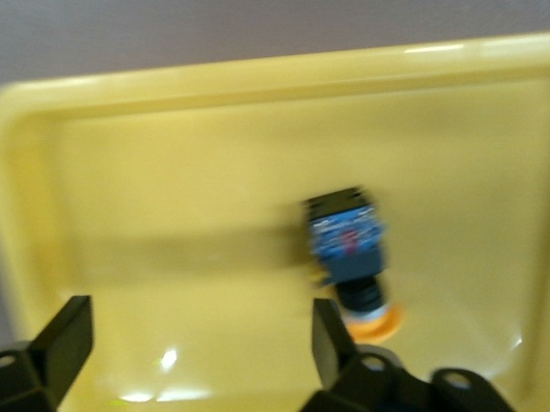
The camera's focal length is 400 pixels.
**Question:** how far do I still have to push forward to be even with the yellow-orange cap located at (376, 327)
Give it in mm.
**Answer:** 46 millimeters

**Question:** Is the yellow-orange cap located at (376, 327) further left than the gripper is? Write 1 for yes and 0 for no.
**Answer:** 0

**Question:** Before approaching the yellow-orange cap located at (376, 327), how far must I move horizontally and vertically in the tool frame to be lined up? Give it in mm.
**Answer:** 88 millimeters to the right, then 33 millimeters down

